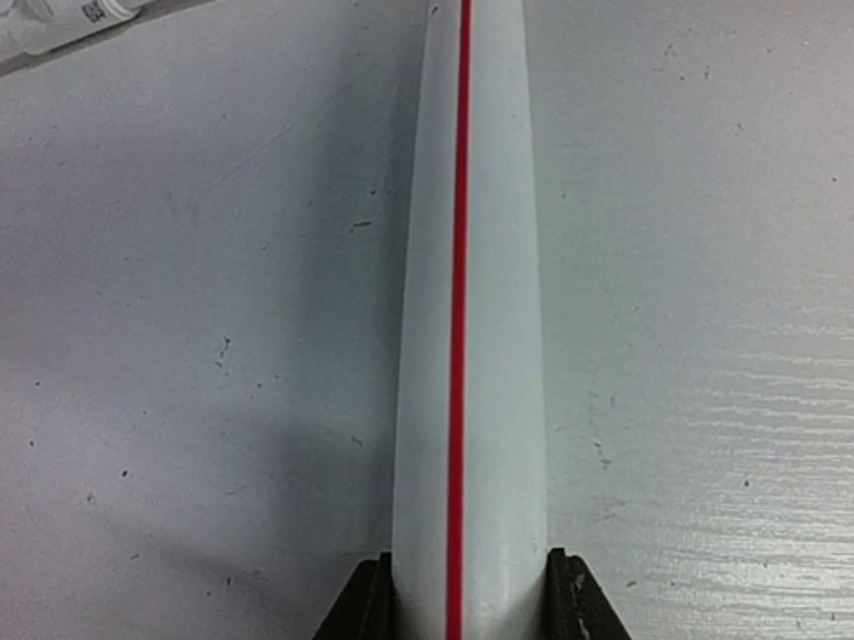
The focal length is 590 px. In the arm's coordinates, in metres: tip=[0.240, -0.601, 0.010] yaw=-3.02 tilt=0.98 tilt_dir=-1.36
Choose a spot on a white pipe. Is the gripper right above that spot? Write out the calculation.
White pipe: at (470, 437)
Spot straight below the gripper: (479, 579)
Gap right in the image ≈ 0.001 m
Gap up in the image ≈ 0.021 m
Image right, in the arm's axes = (cos(yaw), sin(yaw)) = (cos(-3.02), sin(-3.02)) = (-0.993, -0.121)
Image up, in the arm's axes = (-sin(yaw), cos(yaw)) = (0.121, -0.993)
Move = gap right × image right + gap up × image up = 0.001 × (-0.993, -0.121) + 0.021 × (0.121, -0.993) = (0.002, -0.021) m
New position = tip + move = (0.240, -0.601) + (0.002, -0.021) = (0.242, -0.622) m
Length of the move = √(0.002² + (-0.021)²) = 0.021 m
Lined up (within 0.02 m)? 0.021 ≥ 0.02, so no
